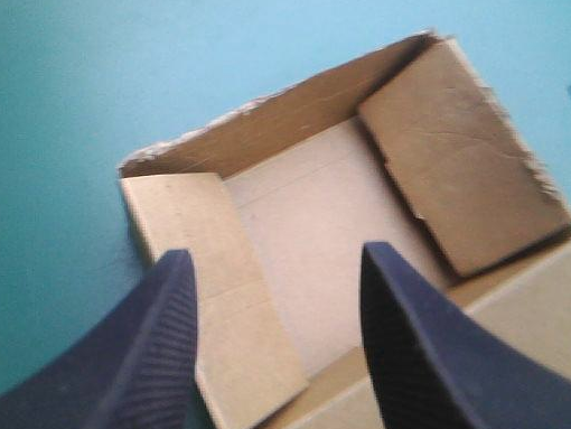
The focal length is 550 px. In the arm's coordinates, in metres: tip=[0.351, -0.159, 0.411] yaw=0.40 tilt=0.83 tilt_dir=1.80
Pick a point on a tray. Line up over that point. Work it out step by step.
Tray: at (305, 224)
Where the gripper would land: (206, 367)
Offset right in the picture ≈ 0.091 m
Offset up in the picture ≈ 0.122 m
Picture right, in the arm's axes = (cos(yaw), sin(yaw)) = (cos(0.40), sin(0.40)) = (0.921, 0.389)
Picture up, in the arm's axes = (-sin(yaw), cos(yaw)) = (-0.389, 0.921)
Move = offset right × picture right + offset up × picture up = 0.091 × (0.921, 0.389) + 0.122 × (-0.389, 0.921) = (0.036, 0.148) m
Target = tip + move = (0.351, -0.159) + (0.036, 0.148) = (0.387, -0.011) m
Length of the move = √(0.036² + 0.148²) = 0.152 m
Lined up before moving (within 0.02 m)? 0.152 ≥ 0.02, so no
